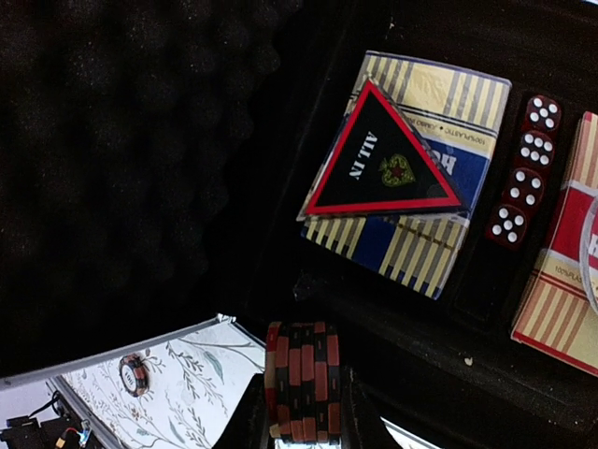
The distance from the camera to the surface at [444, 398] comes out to 123 millimetres.
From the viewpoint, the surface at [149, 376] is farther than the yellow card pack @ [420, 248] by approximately 134 millimetres.
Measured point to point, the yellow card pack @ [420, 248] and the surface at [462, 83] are 69 millimetres apart.
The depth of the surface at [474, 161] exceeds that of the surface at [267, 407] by 35 millimetres.
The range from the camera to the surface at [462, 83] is 108 millimetres.
